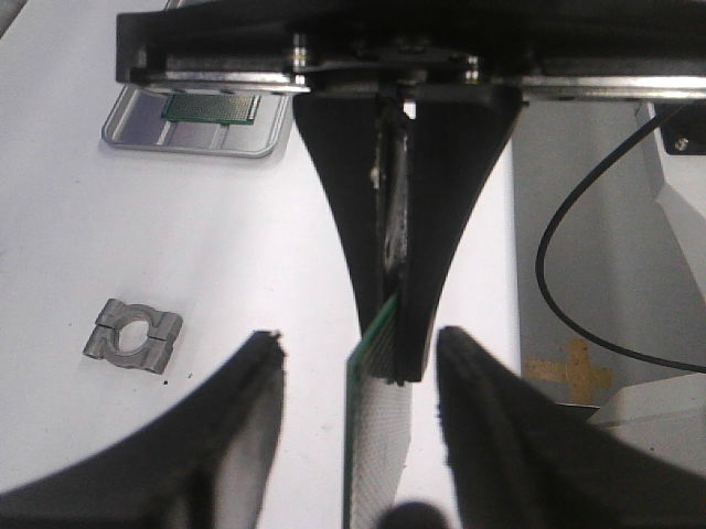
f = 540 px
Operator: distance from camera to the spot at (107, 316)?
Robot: 0.350 metres
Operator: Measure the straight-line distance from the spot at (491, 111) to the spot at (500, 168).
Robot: 0.309 metres
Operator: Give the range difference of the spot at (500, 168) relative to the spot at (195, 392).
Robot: 0.314 metres
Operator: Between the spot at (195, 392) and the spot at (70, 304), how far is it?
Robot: 0.321 metres
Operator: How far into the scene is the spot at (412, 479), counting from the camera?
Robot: 0.300 metres
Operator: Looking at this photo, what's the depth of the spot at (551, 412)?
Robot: 0.090 metres
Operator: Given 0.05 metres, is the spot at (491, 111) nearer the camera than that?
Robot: no
